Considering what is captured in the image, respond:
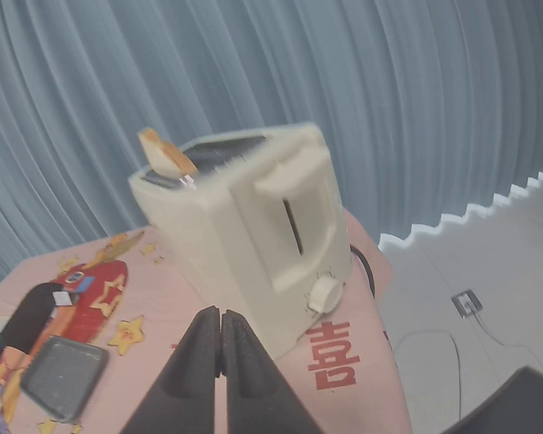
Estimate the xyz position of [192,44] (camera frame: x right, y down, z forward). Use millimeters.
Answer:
(-266, -642, 637)

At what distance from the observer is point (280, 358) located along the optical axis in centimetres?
18.0

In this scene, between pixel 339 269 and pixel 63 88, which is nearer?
pixel 339 269

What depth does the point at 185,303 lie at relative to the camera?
0.836 feet

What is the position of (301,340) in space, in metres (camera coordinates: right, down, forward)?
(0.030, 0.111, 0.190)

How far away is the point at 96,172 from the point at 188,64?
2.404 ft

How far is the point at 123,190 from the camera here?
944mm

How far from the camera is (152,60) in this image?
2.085 feet

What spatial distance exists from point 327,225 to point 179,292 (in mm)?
211

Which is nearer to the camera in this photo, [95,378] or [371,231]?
[95,378]

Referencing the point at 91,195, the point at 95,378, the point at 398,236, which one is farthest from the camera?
the point at 398,236

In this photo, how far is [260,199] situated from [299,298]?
3.40 inches

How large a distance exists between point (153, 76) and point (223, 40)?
0.994 ft

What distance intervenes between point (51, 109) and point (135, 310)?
1155 millimetres

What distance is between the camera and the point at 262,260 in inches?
5.33

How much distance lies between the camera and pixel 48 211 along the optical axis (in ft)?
3.230

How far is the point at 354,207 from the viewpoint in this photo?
1.091m

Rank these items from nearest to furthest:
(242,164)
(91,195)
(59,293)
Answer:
(242,164) → (59,293) → (91,195)

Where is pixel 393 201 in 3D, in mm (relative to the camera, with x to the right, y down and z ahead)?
(622, -71, 1087)

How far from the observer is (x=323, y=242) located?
179 millimetres

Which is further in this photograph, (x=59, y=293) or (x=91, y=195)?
(x=91, y=195)

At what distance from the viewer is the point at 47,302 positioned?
0.265m

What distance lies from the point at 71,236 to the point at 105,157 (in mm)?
737
